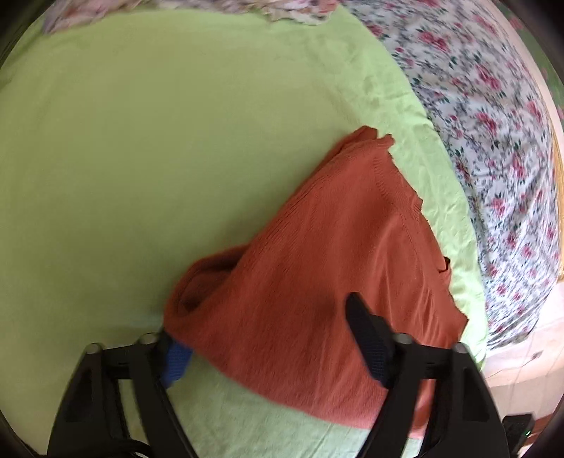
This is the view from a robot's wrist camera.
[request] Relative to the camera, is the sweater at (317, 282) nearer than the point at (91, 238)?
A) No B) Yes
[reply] A)
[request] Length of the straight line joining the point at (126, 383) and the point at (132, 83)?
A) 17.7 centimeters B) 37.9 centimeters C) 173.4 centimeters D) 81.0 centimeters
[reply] A)
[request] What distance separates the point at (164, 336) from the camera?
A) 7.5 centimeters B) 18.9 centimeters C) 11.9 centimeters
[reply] A)
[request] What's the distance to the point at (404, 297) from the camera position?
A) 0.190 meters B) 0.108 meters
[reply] A)
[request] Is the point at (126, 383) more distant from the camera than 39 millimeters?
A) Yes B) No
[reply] A)
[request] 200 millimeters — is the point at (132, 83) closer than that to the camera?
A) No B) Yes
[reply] B)
